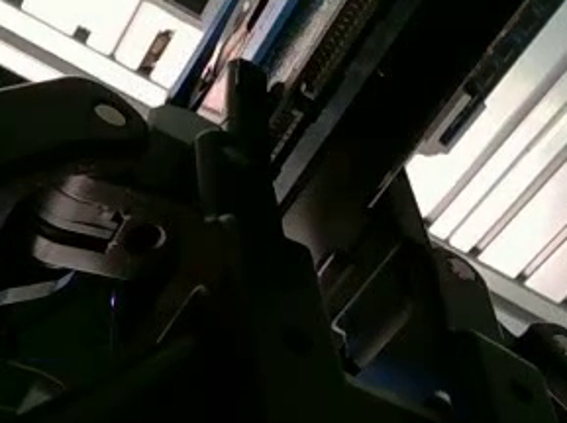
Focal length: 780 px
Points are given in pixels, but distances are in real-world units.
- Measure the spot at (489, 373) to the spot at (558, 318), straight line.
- Estimated: 47.4 cm.
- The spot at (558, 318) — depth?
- It's roughly 54.2 cm from the lens.
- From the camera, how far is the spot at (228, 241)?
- Maybe 9.7 cm.
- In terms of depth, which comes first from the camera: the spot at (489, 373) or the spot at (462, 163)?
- The closer one is the spot at (489, 373).
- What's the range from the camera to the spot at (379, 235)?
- Roughly 13.6 cm from the viewpoint.
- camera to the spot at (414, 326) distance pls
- Close to 11.9 cm.
